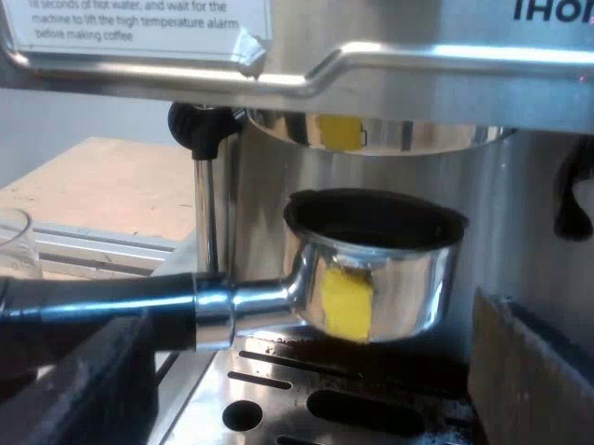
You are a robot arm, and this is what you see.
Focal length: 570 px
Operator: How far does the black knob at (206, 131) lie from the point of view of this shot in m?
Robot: 0.26 metres.
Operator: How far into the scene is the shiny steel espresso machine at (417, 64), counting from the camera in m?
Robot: 0.13 metres.
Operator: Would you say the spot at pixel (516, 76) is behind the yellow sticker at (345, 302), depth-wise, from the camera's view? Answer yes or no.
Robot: No.
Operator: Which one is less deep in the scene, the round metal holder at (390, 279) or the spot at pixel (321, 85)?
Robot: The spot at pixel (321, 85).
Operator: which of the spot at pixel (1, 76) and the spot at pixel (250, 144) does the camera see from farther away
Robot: The spot at pixel (250, 144).
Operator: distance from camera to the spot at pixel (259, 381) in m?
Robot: 0.29 metres.
